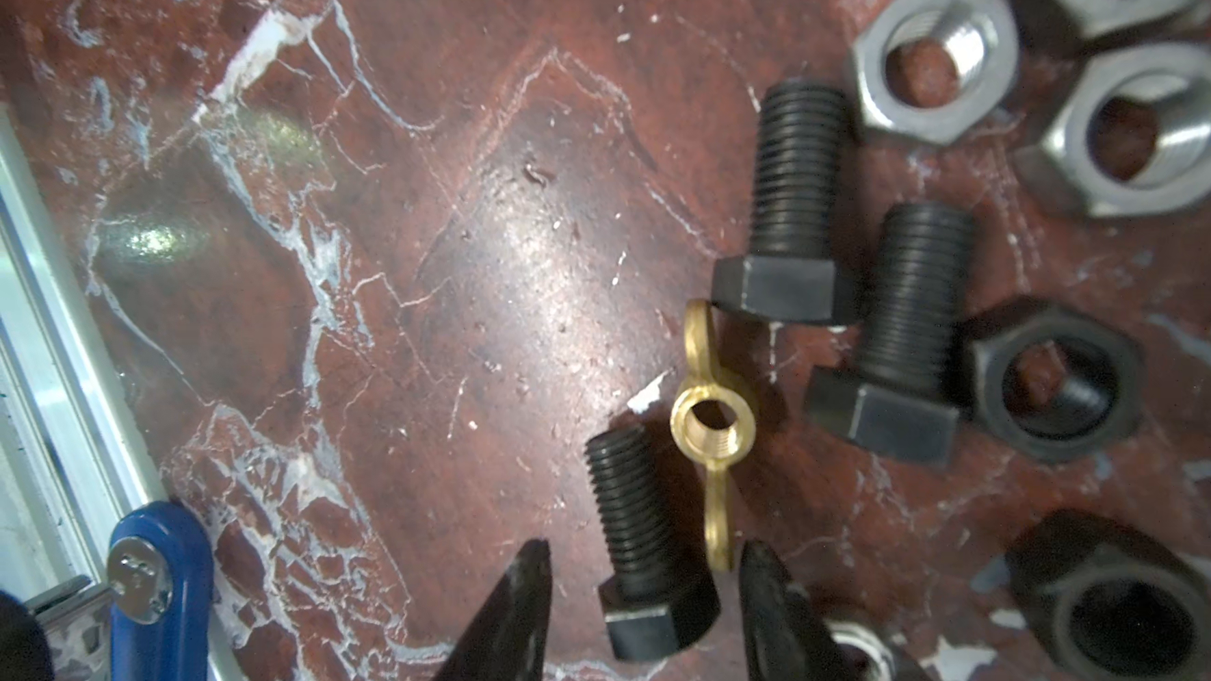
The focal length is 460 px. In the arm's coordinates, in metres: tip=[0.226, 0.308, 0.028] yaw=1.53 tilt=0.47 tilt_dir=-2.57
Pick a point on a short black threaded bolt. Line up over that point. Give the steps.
Short black threaded bolt: pixel (633, 503)
Where the gripper would land: (634, 561)
Offset right in the picture ≈ -0.001 m
Offset up in the picture ≈ 0.009 m
Picture right, in the arm's axes = (cos(yaw), sin(yaw)) = (cos(1.53), sin(1.53)) = (0.041, 0.999)
Picture up, in the arm's axes = (-sin(yaw), cos(yaw)) = (-0.999, 0.041)
Move = offset right × picture right + offset up × picture up = -0.001 × (0.041, 0.999) + 0.009 × (-0.999, 0.041) = (-0.009, -0.001) m
New position = tip + move = (0.226, 0.308) + (-0.009, -0.001) = (0.217, 0.307) m
Distance to move = √((-0.009)² + (-0.001)²) = 0.009 m
Already lined up (within 0.02 m)? 0.009 < 0.02, so yes
